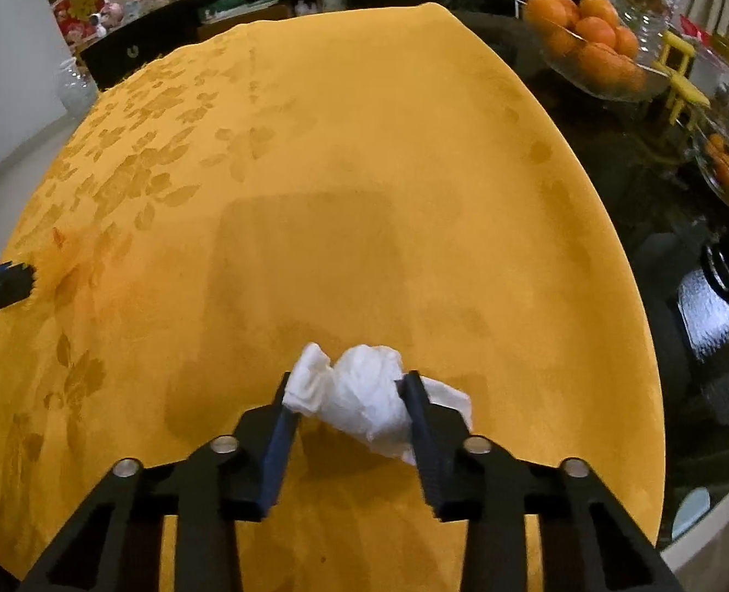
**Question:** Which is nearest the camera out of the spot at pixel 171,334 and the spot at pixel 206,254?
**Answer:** the spot at pixel 171,334

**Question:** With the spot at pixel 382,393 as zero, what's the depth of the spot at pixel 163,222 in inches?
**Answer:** 2.8 inches

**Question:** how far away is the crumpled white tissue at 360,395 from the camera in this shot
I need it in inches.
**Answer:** 3.9 inches

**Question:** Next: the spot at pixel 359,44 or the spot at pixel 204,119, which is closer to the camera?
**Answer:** the spot at pixel 204,119

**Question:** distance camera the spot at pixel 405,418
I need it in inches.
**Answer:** 3.8 inches

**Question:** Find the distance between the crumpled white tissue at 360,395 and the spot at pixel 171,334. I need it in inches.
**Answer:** 3.7 inches

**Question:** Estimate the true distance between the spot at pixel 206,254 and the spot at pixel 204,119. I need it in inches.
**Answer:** 5.9 inches

